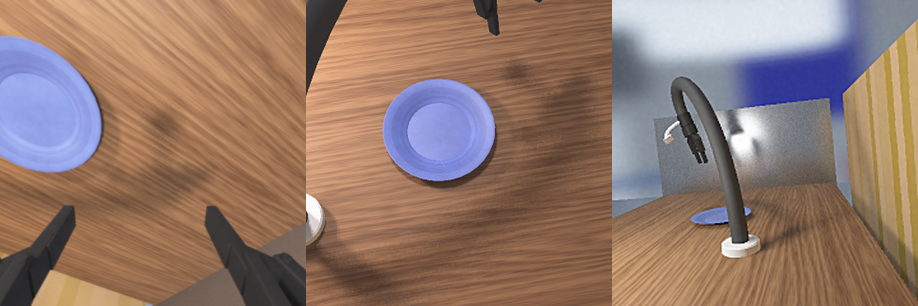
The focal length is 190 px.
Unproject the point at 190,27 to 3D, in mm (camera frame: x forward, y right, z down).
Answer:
(229, 44, -149)

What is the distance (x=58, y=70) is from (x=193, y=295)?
624 millimetres

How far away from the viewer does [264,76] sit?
25.7cm

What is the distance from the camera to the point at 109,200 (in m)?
0.383

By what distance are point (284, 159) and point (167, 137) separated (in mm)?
202

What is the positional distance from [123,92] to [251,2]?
181 millimetres

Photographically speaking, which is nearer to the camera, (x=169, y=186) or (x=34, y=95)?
(x=34, y=95)

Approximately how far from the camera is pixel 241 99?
274 millimetres

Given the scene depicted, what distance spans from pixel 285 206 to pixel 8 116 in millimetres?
519

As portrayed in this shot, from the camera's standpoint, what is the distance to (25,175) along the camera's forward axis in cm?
35.1

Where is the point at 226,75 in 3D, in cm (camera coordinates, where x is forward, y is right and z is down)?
(25.7, 9.7, -10.4)

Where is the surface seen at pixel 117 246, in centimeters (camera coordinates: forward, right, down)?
(46.4, -8.7, 22.7)

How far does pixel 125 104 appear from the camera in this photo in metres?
0.279

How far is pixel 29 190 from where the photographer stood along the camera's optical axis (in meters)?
0.371

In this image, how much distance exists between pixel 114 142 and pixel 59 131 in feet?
0.284

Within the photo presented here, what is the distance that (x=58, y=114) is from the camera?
11.18 inches

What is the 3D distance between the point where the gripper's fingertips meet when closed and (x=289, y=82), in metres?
0.268

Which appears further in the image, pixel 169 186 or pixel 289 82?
pixel 169 186

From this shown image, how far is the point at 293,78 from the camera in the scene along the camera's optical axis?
0.258m

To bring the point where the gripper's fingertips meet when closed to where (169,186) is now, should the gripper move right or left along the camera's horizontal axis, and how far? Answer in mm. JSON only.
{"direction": "right", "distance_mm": 40}

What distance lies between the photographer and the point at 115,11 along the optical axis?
0.222m

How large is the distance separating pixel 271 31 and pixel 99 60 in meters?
0.213

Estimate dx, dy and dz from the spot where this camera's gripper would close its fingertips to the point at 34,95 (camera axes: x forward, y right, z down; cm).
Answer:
(13.6, -16.1, -12.6)
